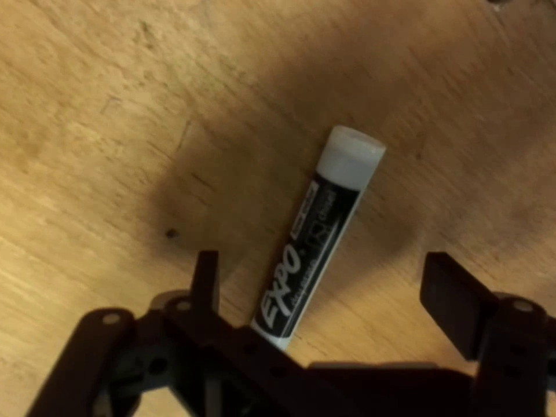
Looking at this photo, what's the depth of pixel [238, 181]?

The camera is 0.149 m from pixel [238, 181].

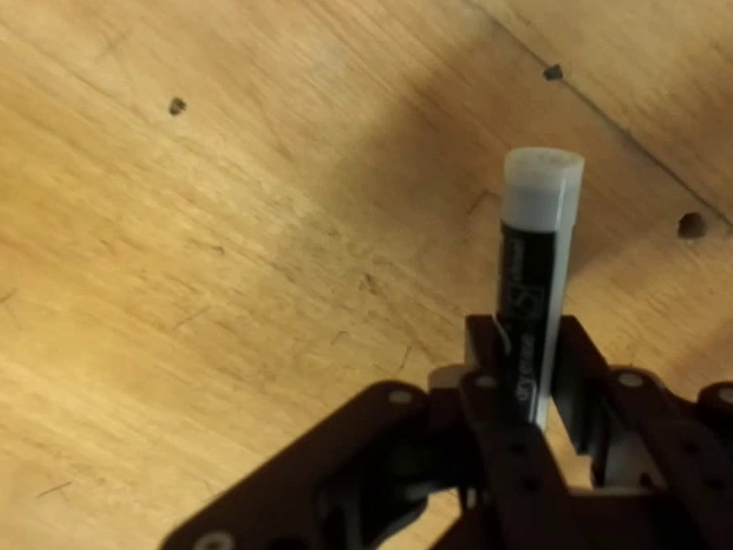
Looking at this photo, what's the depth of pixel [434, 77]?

The camera is 0.173 m from pixel [434, 77].

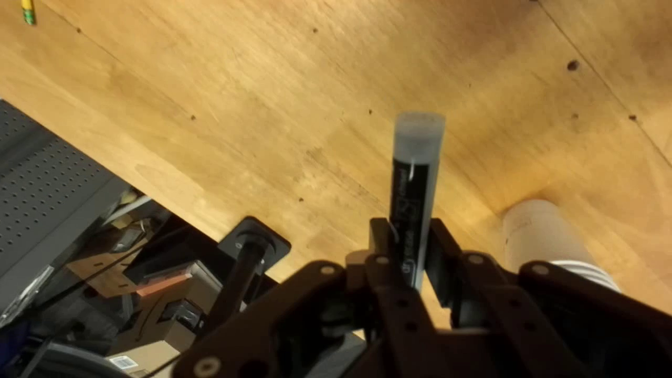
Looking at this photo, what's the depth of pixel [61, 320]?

The camera is 2.233 m from pixel [61, 320].

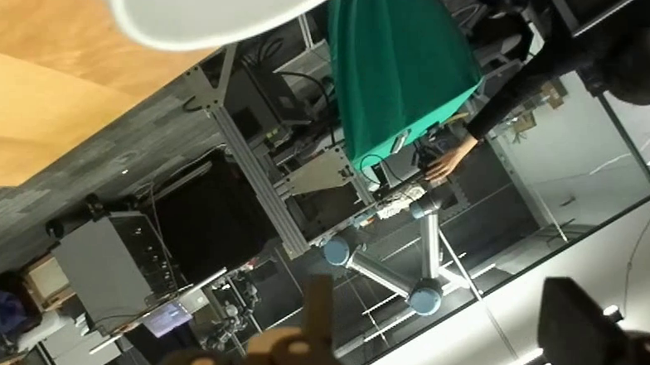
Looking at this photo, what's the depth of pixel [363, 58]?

The camera is 2.264 m from pixel [363, 58].

